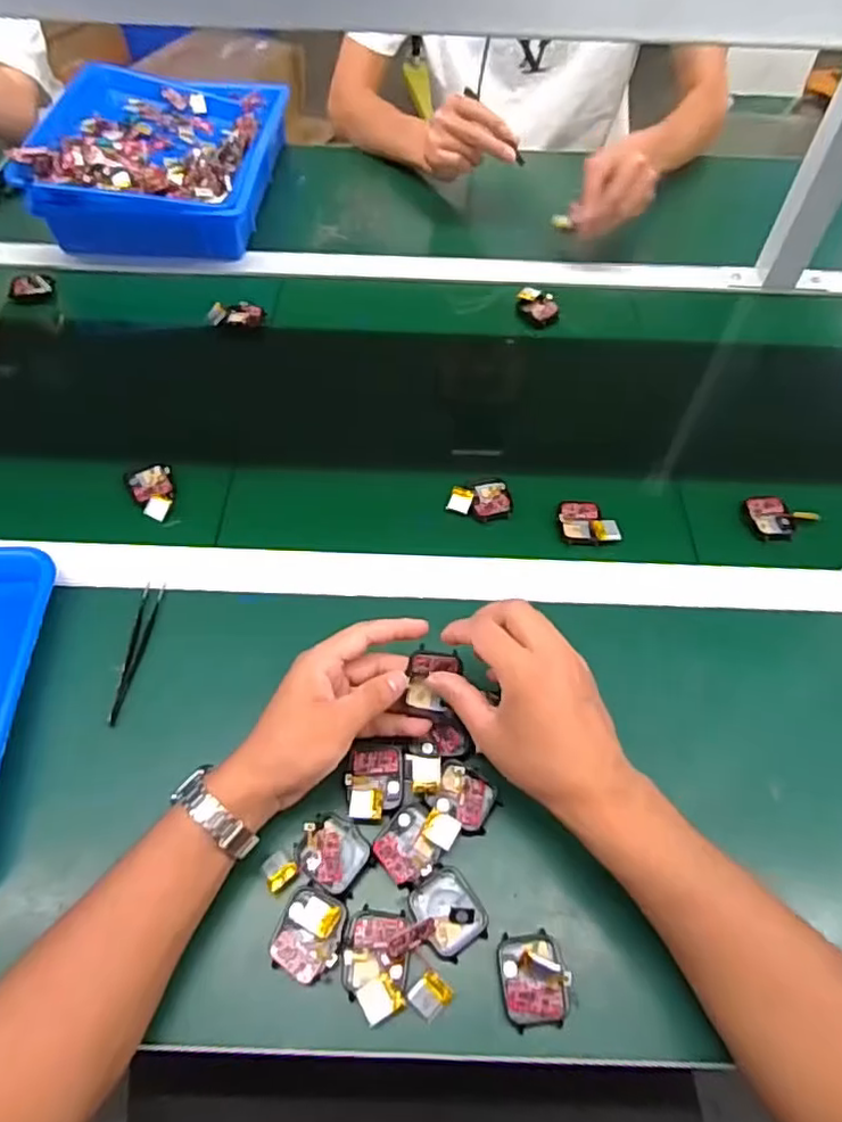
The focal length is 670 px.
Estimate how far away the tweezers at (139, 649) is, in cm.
51.2
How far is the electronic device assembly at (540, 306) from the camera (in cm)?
76.7
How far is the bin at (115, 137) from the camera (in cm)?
85.7
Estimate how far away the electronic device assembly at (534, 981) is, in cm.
39.3
